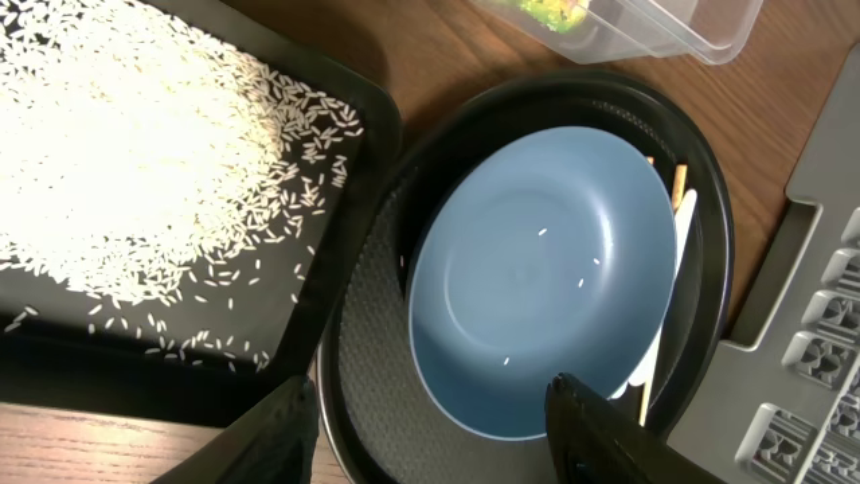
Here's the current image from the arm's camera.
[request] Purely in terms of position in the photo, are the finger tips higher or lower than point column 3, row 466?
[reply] higher
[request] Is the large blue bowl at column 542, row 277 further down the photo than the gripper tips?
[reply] no
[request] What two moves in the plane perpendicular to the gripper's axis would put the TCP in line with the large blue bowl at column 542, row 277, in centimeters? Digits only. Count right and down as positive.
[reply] +8.0, +9.2
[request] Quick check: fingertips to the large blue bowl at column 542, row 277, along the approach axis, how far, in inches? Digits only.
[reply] 8.1
